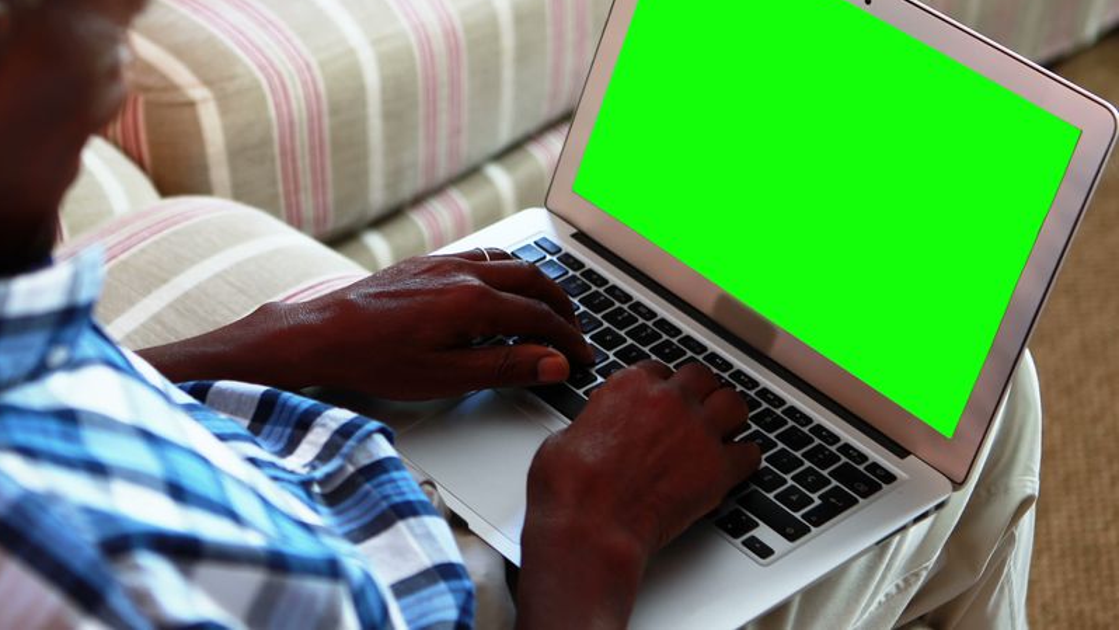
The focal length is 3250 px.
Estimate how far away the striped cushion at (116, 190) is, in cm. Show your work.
Edges: (62, 238), (158, 192)
Physical size ≈ 6.7 cm
Apparent size = √((158 - 62)² + (238 - 192)²) = 106 px
Depth = focal length · physical size / apparent size = 3250 · 6.7 / 106 = 205.4 cm
